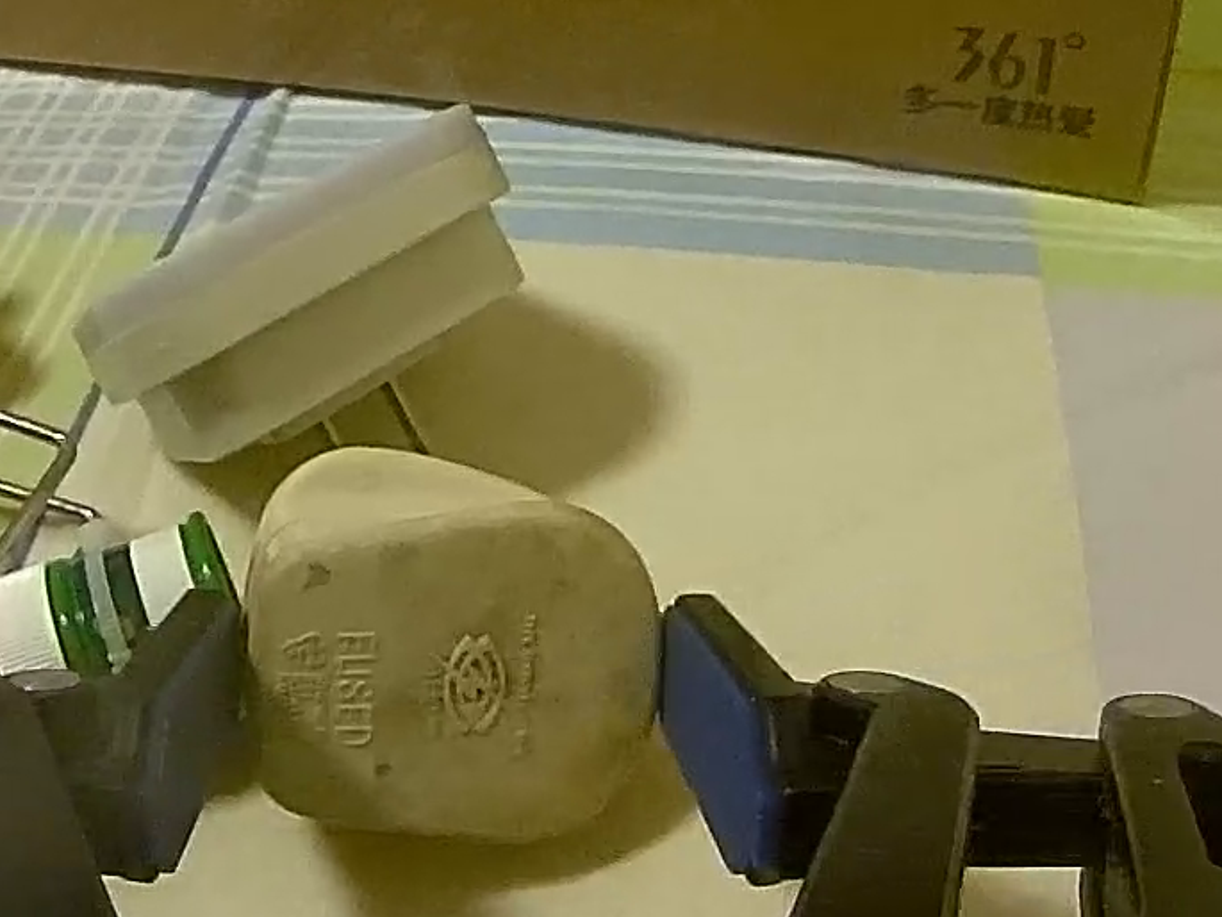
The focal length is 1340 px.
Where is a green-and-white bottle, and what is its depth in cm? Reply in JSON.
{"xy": [107, 587], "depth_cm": 16.9}
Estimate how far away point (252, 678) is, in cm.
13.1
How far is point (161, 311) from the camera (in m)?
0.175
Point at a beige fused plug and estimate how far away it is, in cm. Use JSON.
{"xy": [455, 641], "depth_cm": 13.3}
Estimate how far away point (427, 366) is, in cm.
23.1
